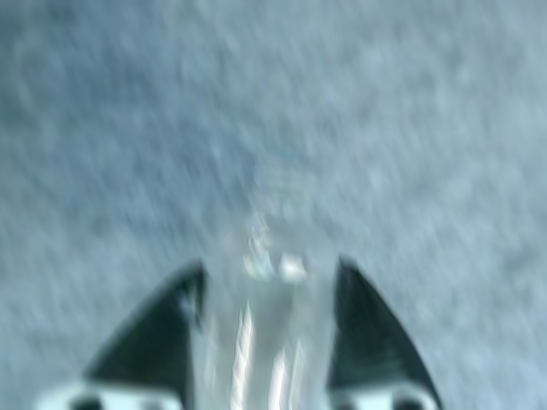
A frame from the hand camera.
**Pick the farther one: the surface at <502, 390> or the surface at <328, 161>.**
the surface at <502, 390>

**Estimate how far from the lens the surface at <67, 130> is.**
12 cm

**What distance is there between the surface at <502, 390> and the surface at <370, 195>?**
11 cm

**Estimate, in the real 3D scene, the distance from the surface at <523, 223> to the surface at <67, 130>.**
15 cm

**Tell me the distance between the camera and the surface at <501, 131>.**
12 cm

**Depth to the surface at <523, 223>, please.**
13 cm

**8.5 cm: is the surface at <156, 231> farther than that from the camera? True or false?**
true

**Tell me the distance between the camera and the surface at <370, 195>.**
13 cm

